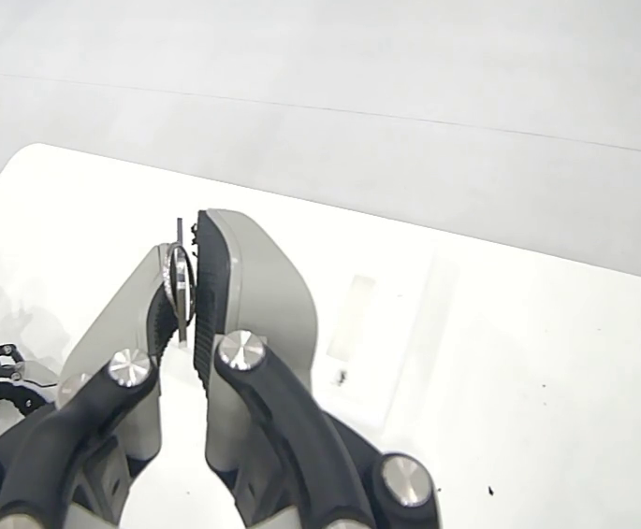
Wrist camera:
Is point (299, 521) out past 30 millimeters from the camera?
yes

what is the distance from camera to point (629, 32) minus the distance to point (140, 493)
About 1016 millimeters further away.

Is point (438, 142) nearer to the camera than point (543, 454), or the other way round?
Closer: point (543, 454)

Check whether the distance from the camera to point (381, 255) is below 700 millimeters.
yes

